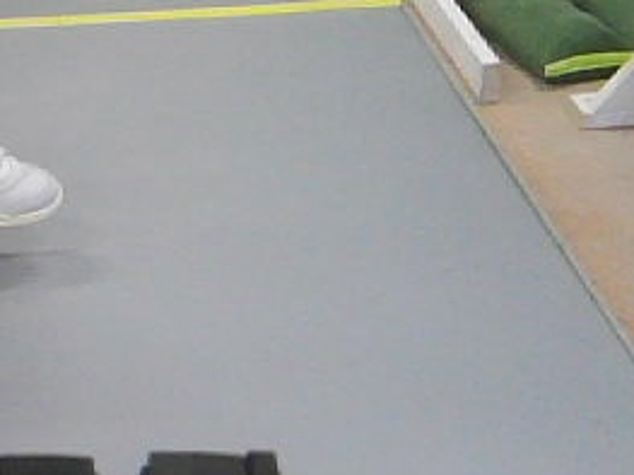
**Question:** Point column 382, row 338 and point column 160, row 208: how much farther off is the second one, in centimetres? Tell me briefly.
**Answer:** Approximately 27 cm.

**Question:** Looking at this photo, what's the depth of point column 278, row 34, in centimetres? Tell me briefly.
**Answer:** Its depth is about 253 cm.

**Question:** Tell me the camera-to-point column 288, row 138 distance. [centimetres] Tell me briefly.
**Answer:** Somewhere near 213 cm.

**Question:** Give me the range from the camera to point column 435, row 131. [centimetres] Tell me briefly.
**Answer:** I'd say 215 cm.

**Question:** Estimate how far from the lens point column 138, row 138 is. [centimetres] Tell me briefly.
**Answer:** Maybe 212 cm.

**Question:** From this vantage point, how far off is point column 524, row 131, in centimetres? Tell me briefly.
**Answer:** Estimated at 214 cm.

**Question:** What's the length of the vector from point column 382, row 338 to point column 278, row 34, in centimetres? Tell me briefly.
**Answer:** Estimated: 107 cm.

